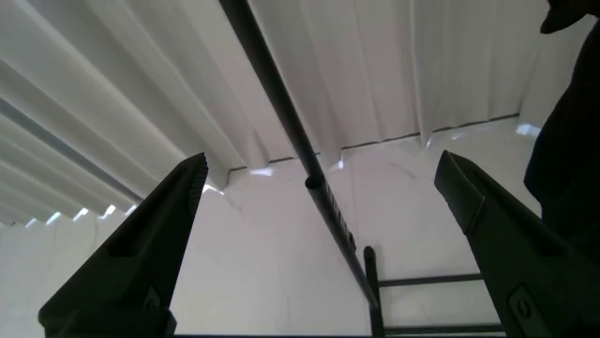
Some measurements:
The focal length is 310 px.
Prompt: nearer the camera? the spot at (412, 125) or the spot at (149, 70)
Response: the spot at (149, 70)

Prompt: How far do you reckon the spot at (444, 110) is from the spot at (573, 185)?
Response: 74.6 centimetres

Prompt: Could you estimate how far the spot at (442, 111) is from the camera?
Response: 119.5 centimetres

